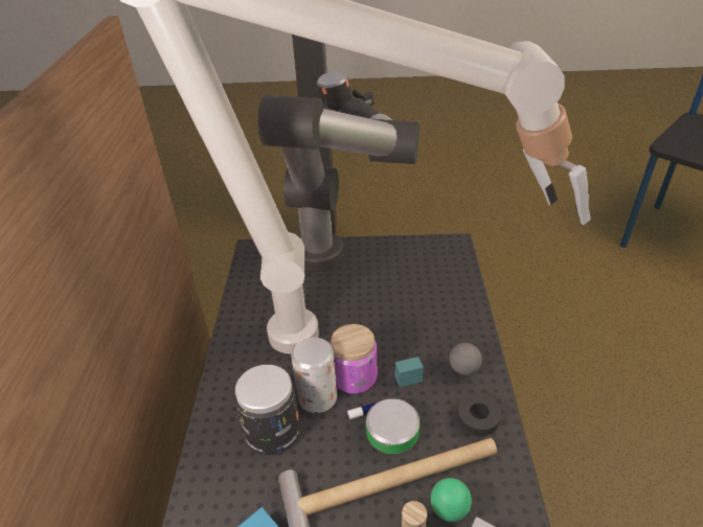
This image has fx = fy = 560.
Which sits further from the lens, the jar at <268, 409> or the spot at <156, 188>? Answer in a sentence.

When the spot at <156, 188> and the jar at <268, 409> are compared by camera distance, the farther is the spot at <156, 188>.

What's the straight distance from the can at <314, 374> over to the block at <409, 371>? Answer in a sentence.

The direct distance between the can at <314, 374> and the block at <409, 371> works out to 17.8 centimetres.

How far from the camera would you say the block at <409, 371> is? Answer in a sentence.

The scene depth at the block at <409, 371> is 95.9 centimetres.

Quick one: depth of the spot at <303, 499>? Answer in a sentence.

From the lens, the spot at <303, 499> is about 80.3 centimetres away.

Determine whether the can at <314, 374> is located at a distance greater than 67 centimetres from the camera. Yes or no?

Yes

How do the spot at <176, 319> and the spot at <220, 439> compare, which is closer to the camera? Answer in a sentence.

Between the spot at <176, 319> and the spot at <220, 439>, the one that comes first in depth is the spot at <220, 439>.

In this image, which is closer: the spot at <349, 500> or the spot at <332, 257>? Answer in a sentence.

Comparing how far the spot at <349, 500> and the spot at <332, 257> are from the camera, the nearer is the spot at <349, 500>.

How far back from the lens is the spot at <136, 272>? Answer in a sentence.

The camera sees the spot at <136, 272> at a depth of 107.5 centimetres.

